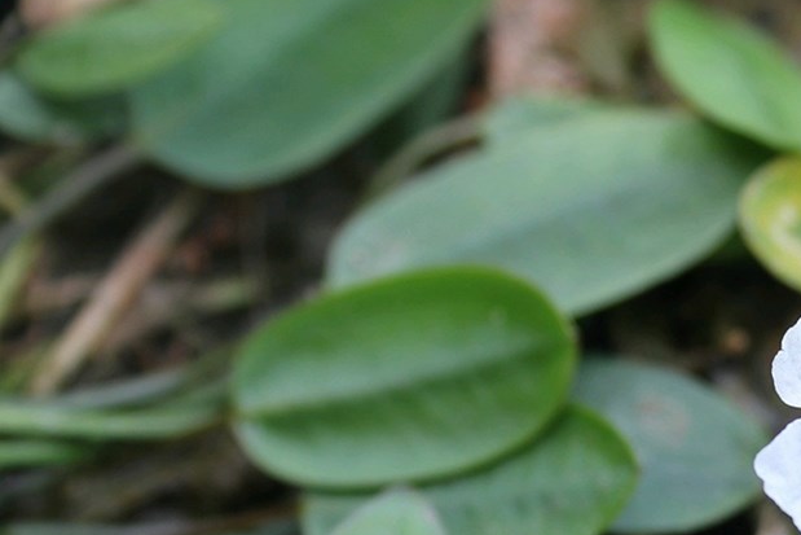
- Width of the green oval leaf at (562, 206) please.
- about 1.1 cm
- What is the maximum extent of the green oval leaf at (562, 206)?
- about 2.5 cm
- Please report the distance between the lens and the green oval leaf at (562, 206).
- about 12.3 cm
